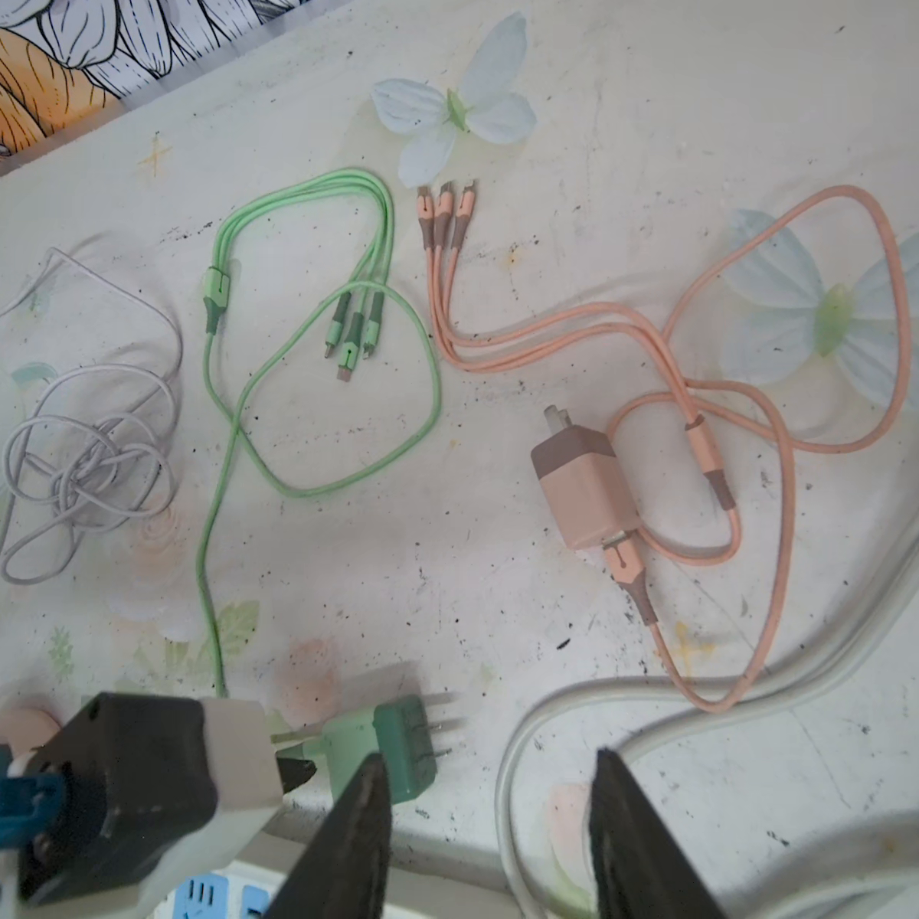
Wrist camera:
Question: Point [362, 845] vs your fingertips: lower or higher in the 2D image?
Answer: lower

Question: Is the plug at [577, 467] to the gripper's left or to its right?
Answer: right

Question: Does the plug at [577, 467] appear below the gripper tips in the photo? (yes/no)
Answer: no

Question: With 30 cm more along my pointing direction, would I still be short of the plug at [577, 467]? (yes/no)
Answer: no

